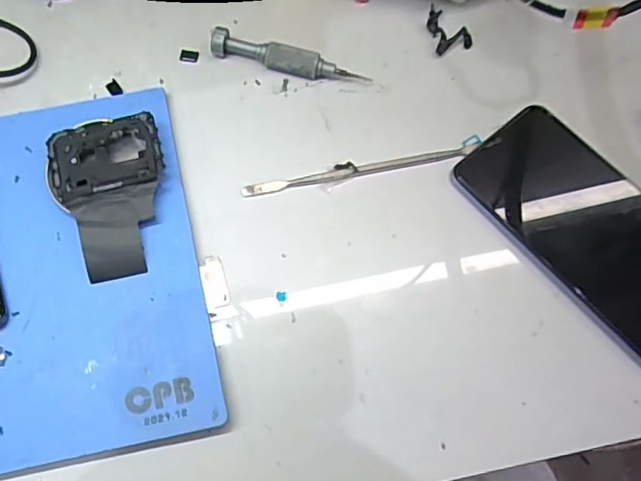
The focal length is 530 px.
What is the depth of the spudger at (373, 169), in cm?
33.5
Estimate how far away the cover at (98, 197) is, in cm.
31.7
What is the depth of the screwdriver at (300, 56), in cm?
35.6
